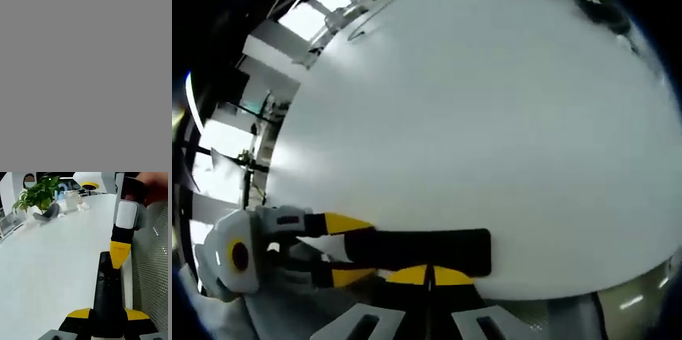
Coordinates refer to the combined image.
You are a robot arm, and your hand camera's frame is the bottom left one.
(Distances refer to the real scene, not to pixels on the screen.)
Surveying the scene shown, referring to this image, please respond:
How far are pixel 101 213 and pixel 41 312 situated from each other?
44.3 cm

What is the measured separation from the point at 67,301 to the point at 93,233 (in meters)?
0.21

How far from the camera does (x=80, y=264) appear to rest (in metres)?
0.20

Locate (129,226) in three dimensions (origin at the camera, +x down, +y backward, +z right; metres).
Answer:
(-0.032, -0.095, 0.046)

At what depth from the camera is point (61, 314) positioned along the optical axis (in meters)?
0.13

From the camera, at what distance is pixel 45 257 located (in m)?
0.26

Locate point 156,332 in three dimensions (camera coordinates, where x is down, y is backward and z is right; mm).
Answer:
(57, -44, 48)

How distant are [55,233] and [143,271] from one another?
32.2 centimetres

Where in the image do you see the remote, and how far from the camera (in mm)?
(107,295), 113 mm

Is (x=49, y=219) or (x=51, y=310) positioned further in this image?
(x=49, y=219)

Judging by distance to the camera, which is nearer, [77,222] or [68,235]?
[68,235]

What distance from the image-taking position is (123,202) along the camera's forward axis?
0.278ft

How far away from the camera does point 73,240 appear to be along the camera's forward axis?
11.35 inches

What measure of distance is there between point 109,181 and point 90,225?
0.817 feet

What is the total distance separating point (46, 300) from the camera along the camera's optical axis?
15.6 cm

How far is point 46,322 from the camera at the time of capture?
0.12 meters

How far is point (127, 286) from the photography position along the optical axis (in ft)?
0.45

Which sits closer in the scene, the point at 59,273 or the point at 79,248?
the point at 59,273
